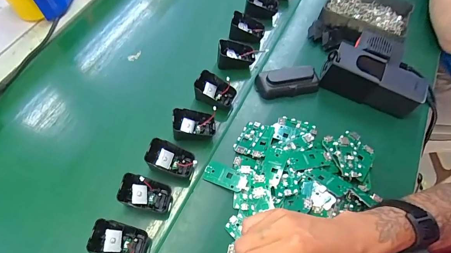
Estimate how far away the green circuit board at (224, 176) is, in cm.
41.4
